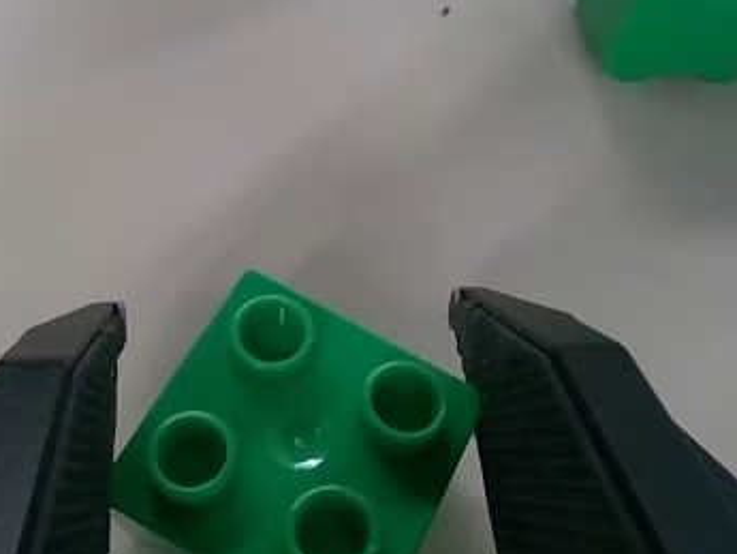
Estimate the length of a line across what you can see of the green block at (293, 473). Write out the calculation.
Actual span ~ 3.2 cm
Endpoints: (156, 399), (421, 543)
Apparent span = sqrt((421 - 156)**2 + (543 - 399)**2) = 302 px
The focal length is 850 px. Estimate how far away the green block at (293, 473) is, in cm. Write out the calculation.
Depth = focal length * actual span / apparent span = 850 * 3.2 / 302 = 9.0 cm
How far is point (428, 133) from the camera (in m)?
0.142
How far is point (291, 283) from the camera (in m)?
0.120
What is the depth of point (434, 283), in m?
0.118
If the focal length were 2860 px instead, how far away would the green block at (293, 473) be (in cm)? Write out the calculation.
Depth = focal length * actual span / apparent span = 2860 * 3.2 / 302 = 30.3 cm
